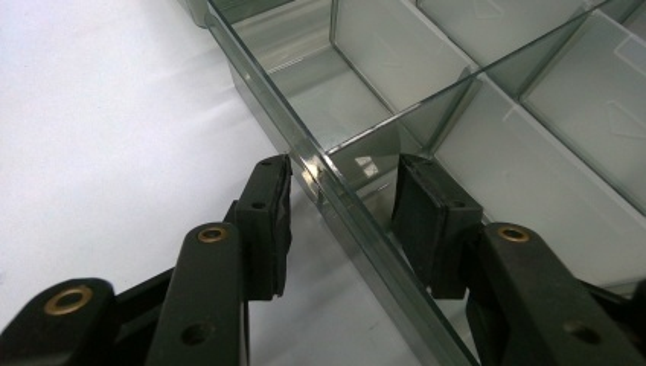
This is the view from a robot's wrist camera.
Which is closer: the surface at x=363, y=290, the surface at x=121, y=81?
Should be the surface at x=363, y=290.

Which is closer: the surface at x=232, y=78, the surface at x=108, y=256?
Should be the surface at x=108, y=256.

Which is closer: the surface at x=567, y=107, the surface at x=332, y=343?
Should be the surface at x=332, y=343.

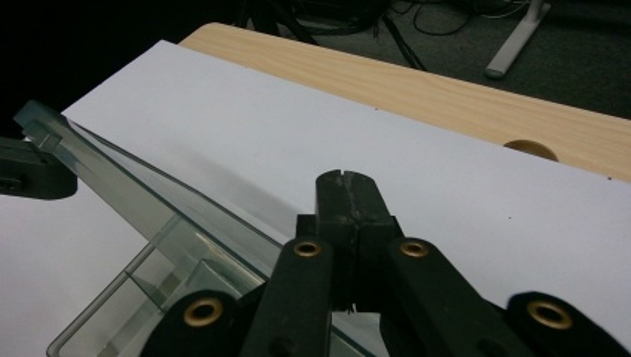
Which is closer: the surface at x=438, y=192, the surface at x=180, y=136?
Should be the surface at x=438, y=192.

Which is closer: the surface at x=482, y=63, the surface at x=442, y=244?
Should be the surface at x=442, y=244.

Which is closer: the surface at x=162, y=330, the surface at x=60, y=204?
Should be the surface at x=162, y=330.

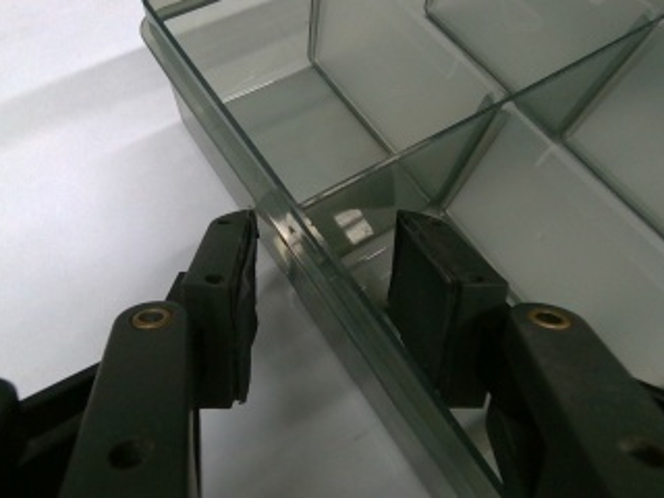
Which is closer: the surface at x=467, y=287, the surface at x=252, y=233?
Should be the surface at x=467, y=287.

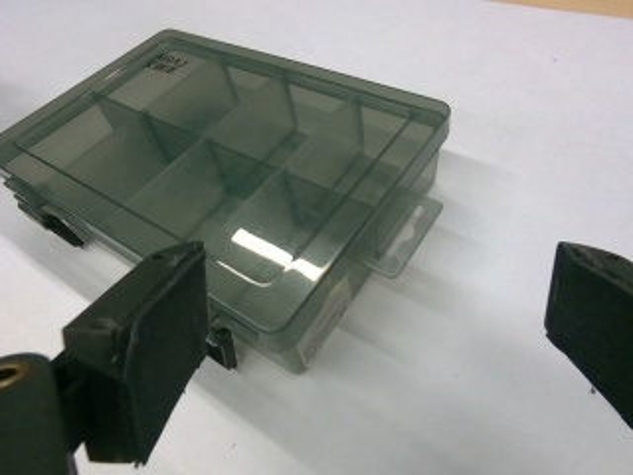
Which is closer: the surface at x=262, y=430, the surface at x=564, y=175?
Should be the surface at x=262, y=430.

